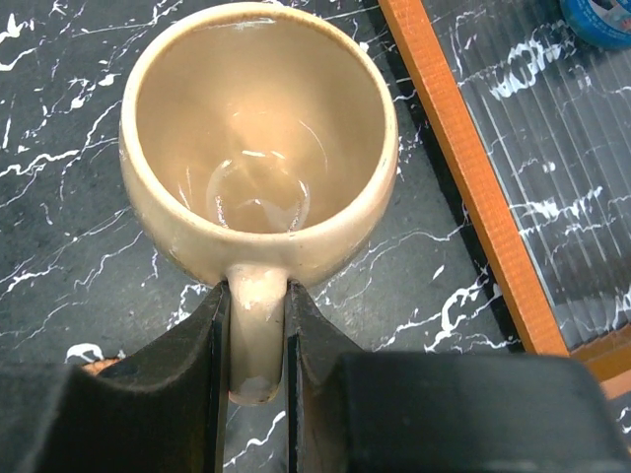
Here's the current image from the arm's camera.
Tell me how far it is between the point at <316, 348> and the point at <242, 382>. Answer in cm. 5.1 cm
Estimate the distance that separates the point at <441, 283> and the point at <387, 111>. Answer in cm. 15.3 cm
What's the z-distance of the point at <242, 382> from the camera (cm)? 12.7 cm
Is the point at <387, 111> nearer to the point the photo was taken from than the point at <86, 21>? Yep
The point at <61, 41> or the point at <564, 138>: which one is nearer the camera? The point at <61, 41>
